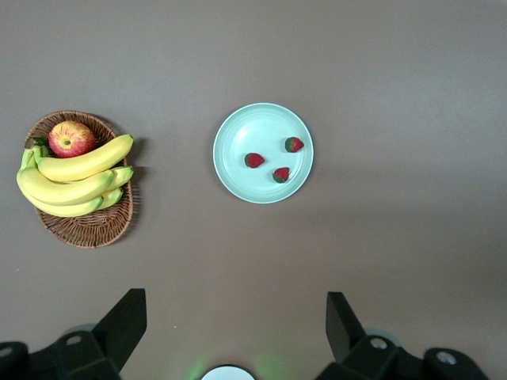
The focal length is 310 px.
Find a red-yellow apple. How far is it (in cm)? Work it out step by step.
Pixel: (71, 138)
Edge pixels: (72, 121), (72, 156)
Span in the image = 156 - 121 = 35 px
Physical span: about 6.4 cm
Depth = focal length * physical span / span in the image = 310 * 6.4 / 35 = 56.7 cm
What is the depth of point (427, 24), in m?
0.585
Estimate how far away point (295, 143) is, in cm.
59.7
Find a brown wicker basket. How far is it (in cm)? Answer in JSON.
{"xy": [99, 229], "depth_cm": 65.3}
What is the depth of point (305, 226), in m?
0.663
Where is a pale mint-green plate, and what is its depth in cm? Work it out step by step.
Pixel: (257, 128)
Edge pixels: (213, 153), (313, 153)
Span in the image = 313 - 213 = 100 px
Physical span: about 19.8 cm
Depth = focal length * physical span / span in the image = 310 * 19.8 / 100 = 61.4 cm
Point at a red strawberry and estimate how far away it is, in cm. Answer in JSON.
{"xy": [254, 160], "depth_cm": 60.5}
